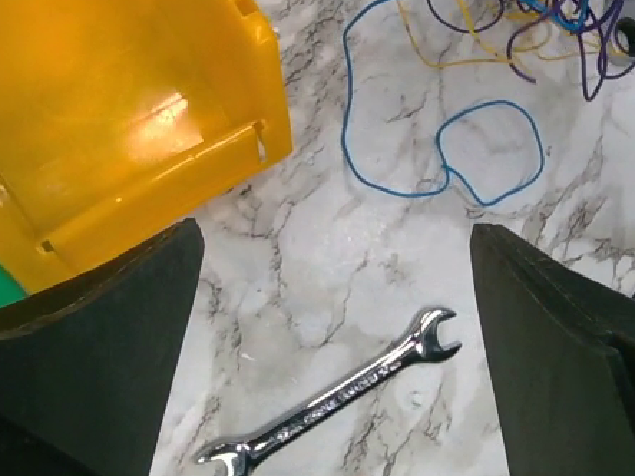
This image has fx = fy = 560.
1. The yellow bin at (93, 82) is the destination. Which way should the small wrench at (242, 455) be pushed: left or right?
Left.
2. Going by the picture alone, is the yellow bin at (93, 82) up or down from the small wrench at (242, 455)? One word.
Up.
3. If the gripper were moved 20 centimeters forward, would its fingertips stop short of the yellow bin at (93, 82)?
Nope.
